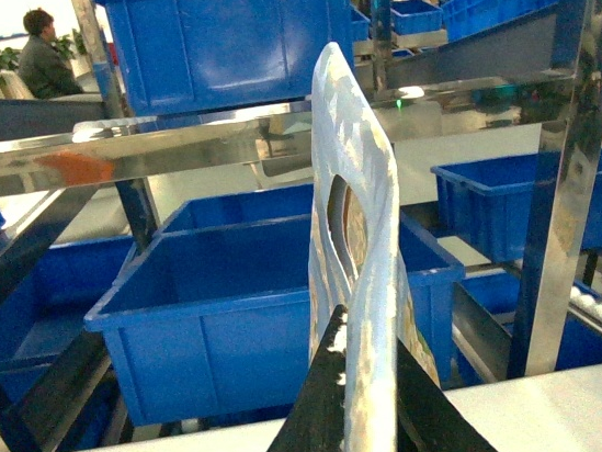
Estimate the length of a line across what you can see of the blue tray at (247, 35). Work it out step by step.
Physical size ≈ 31.8 cm
Edge pixels: (117, 51), (349, 24)
Apparent size = √((349 - 117)² + (51 - 24)²) = 234 px
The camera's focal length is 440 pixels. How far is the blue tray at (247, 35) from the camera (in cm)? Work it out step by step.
Depth = focal length · physical size / apparent size = 440 · 31.8 / 234 = 59.8 cm
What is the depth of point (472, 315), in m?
0.70
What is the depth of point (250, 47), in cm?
60.8
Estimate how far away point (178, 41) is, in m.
0.60
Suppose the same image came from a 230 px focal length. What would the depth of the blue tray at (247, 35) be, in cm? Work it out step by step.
Depth = focal length · physical size / apparent size = 230 · 31.8 / 234 = 31.3 cm
